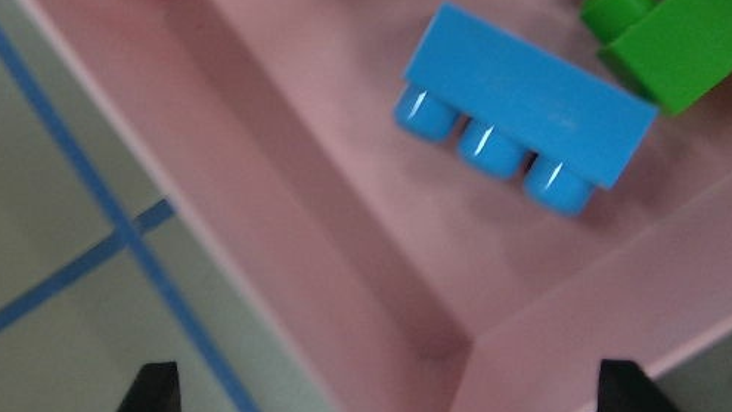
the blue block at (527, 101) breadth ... 55 mm
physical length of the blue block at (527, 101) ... 96 mm
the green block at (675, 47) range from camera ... 274 mm
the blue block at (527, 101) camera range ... 283 mm
